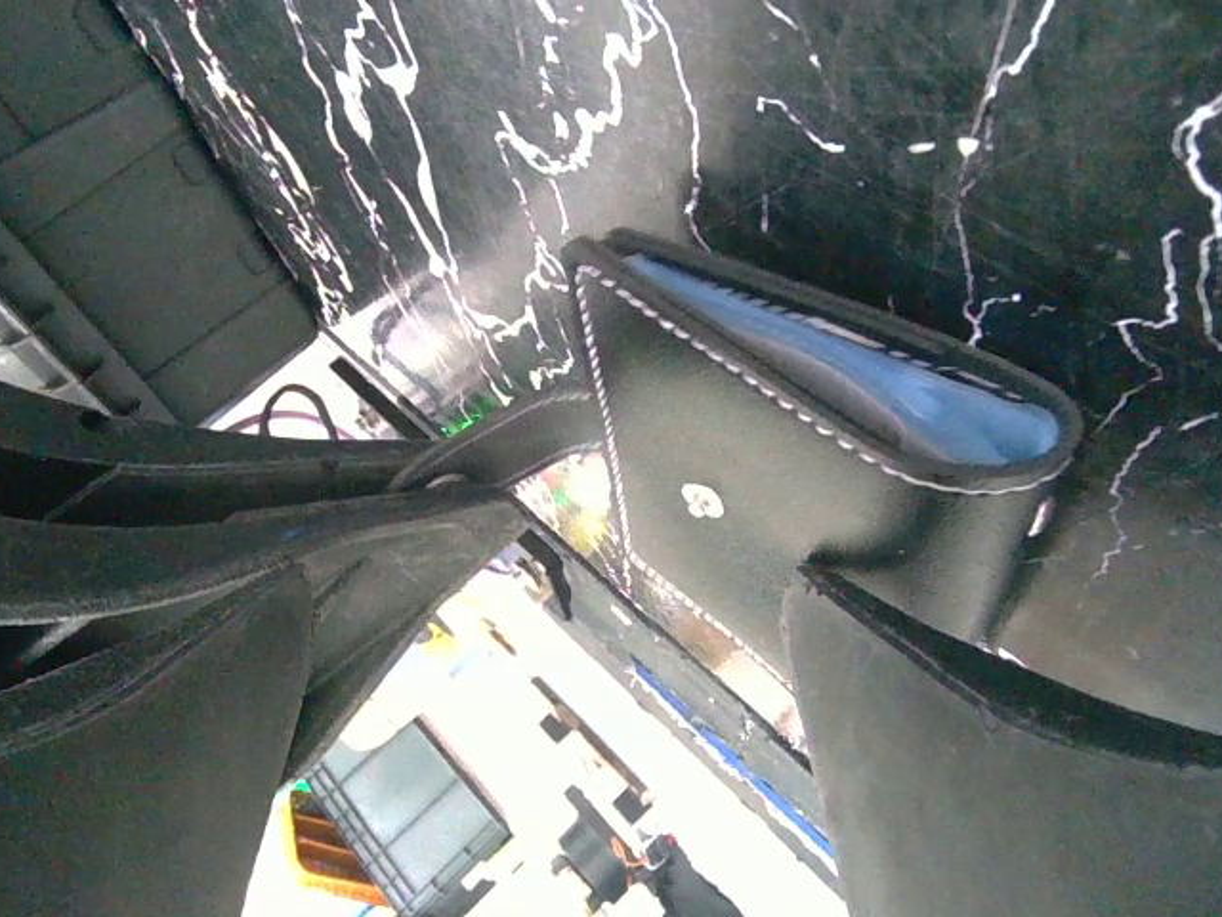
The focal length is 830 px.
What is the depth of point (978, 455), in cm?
10.0
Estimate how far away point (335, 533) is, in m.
0.151
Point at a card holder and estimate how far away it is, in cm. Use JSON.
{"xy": [821, 438], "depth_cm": 11.2}
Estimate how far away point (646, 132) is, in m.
0.126
